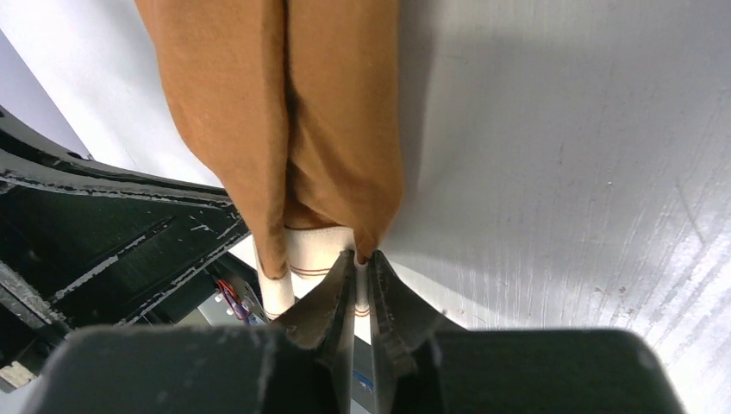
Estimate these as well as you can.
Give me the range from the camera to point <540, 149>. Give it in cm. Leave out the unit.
8.5
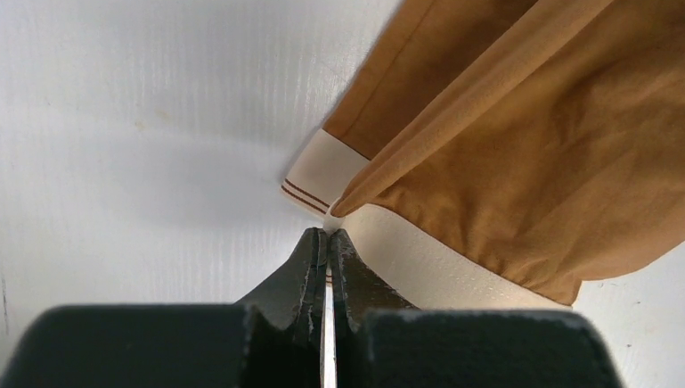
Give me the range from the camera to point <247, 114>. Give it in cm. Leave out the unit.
17.2
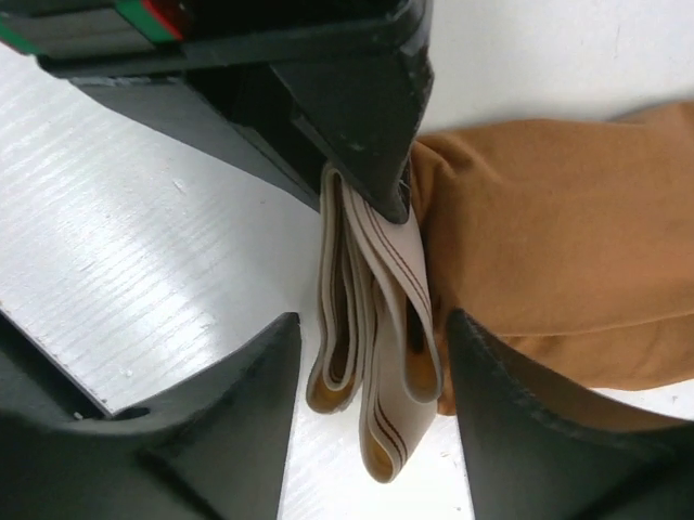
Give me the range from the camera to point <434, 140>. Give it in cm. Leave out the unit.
14.7
